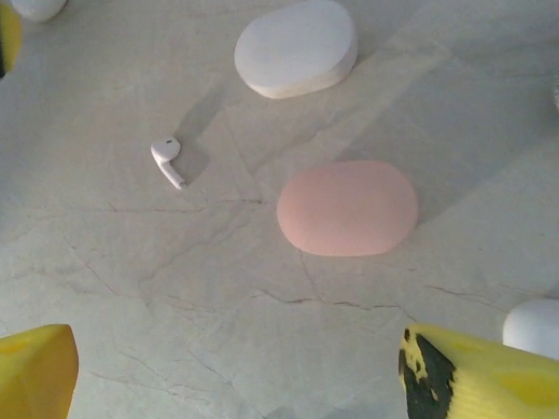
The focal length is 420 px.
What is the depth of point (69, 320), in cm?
26.7
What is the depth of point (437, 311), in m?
0.182
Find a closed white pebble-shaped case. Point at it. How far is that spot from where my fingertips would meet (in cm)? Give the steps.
Where the fingertips would meet: pixel (237, 347), depth: about 9.3 cm
Closed white pebble-shaped case: pixel (296, 46), depth: about 19.9 cm
Forward = object depth - fingertip depth = 19.9 - 9.3 = 10.6 cm
Right of the fingertips: about 3.0 cm
Down from the fingertips: about -10.2 cm
Total distance = sqrt(forward^2 + right^2 + down^2) = sqrt(10.6^2 + 3.0^2 + (-10.2)^2) = 15.0 cm
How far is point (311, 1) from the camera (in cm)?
20.1
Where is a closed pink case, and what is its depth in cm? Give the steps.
Pixel: (347, 207)
Edges: (277, 208), (418, 208)
Size in the image = 418 - 277 = 141 px
Real size: about 5.9 cm
Distance from the camera = focal length * real size / size in the image = 420 * 5.9 / 141 = 17.6 cm
